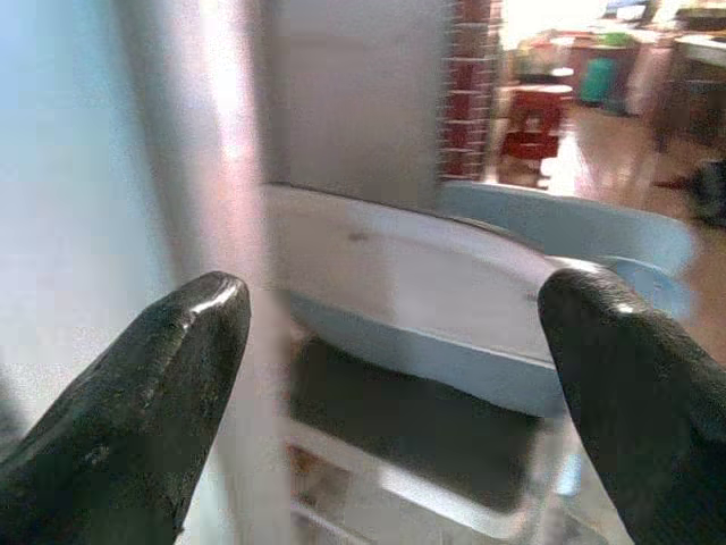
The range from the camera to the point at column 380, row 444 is 56.7 cm.
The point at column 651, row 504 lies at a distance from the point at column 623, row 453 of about 0.7 cm.
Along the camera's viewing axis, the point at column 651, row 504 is 6.7 cm out.
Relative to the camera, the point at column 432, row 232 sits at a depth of 38.3 cm.
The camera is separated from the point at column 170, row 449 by 6.6 cm.
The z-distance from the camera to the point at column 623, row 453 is 7.2 cm.
